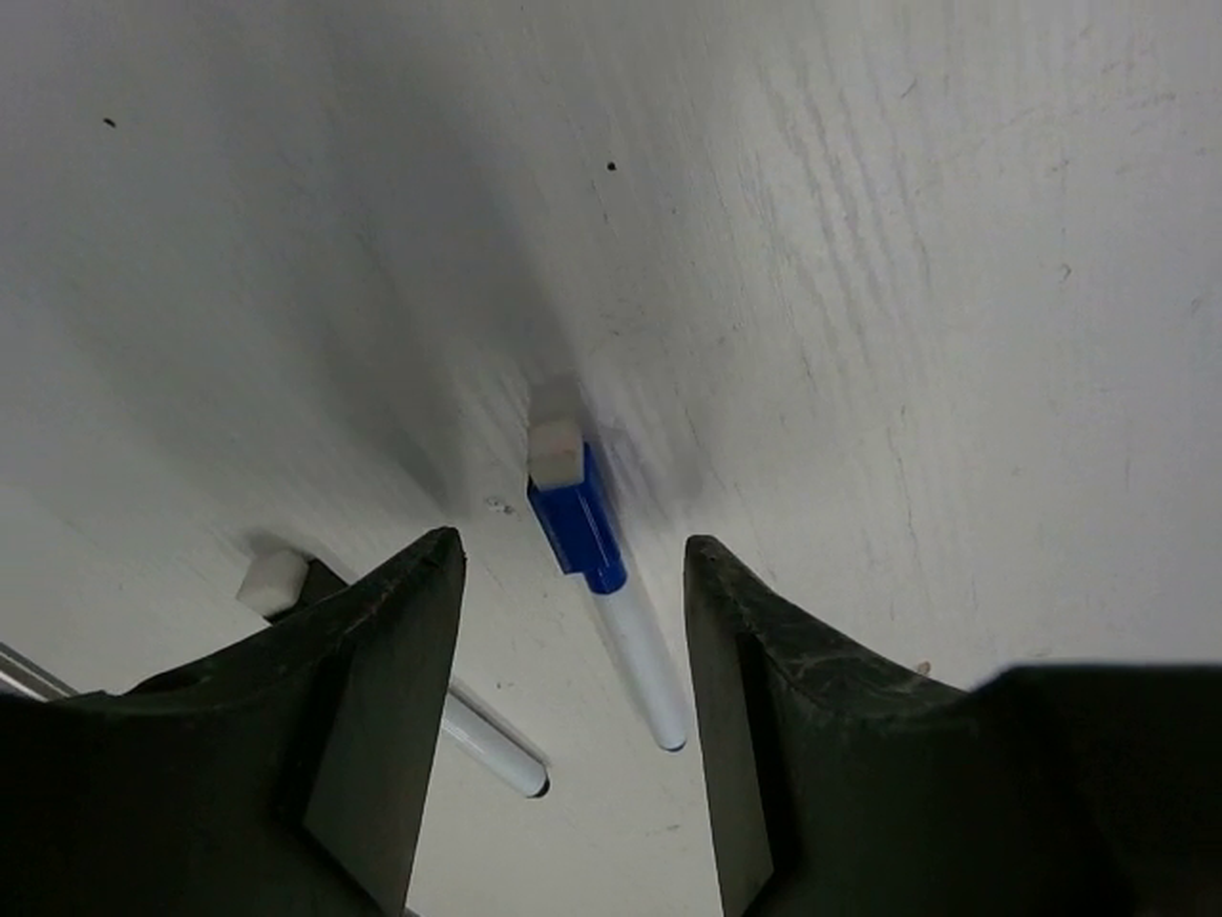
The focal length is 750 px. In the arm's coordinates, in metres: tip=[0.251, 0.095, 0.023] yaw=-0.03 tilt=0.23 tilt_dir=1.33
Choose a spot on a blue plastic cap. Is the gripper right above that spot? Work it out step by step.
Blue plastic cap: at (575, 516)
Going straight down, the gripper lands at: (569, 550)
Gap right in the picture ≈ 0.001 m
Gap up in the picture ≈ 0.011 m
Picture right, in the arm's axes = (cos(yaw), sin(yaw)) = (cos(-0.03), sin(-0.03)) = (1.000, -0.030)
Picture up, in the arm's axes = (-sin(yaw), cos(yaw)) = (0.030, 1.000)
Move = gap right × picture right + gap up × picture up = 0.001 × (1.000, -0.030) + 0.011 × (0.030, 1.000) = (0.001, 0.011) m
New position = tip + move = (0.251, 0.095) + (0.001, 0.011) = (0.252, 0.106) m
Distance to move = √(0.001² + 0.011²) = 0.011 m
Lined up (within 0.02 m)? 0.011 < 0.02, so yes
